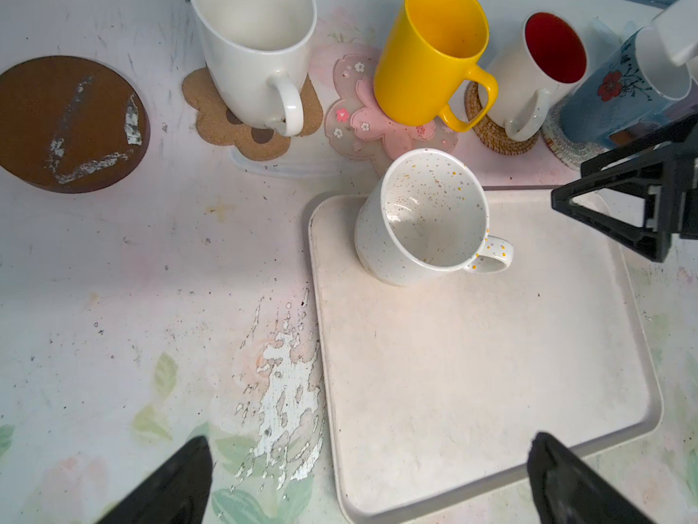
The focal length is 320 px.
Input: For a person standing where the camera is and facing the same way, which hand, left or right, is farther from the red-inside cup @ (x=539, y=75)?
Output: left
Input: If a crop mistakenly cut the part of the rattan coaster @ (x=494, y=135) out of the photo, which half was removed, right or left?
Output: right
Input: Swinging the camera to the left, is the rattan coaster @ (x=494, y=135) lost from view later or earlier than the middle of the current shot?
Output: earlier
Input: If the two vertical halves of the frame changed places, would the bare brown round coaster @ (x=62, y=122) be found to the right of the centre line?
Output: yes
